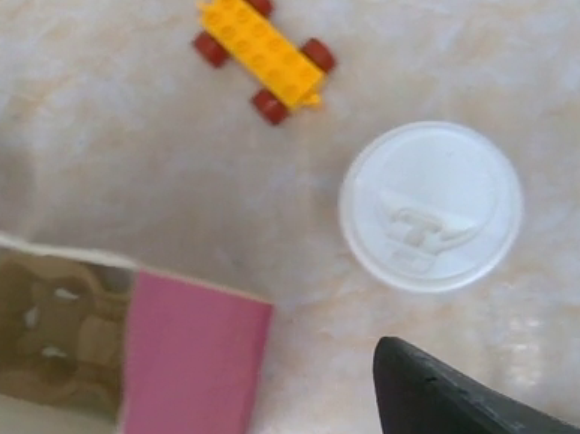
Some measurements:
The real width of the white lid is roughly 8.8 centimetres.
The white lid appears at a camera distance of 32.6 centimetres.
